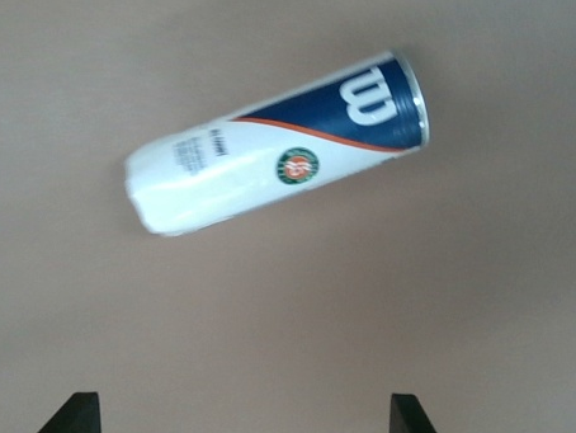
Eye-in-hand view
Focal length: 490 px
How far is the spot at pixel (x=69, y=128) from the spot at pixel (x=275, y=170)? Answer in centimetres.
It comes to 18.0 cm.
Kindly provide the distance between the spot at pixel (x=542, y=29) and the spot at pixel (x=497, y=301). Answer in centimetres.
Best guess: 23.3 cm.
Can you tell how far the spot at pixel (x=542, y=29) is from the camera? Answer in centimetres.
39.1 cm or so.
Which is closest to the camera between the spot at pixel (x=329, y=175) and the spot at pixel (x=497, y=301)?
The spot at pixel (x=329, y=175), by the look of it.
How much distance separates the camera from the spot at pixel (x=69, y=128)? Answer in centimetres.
That's 39.1 cm.
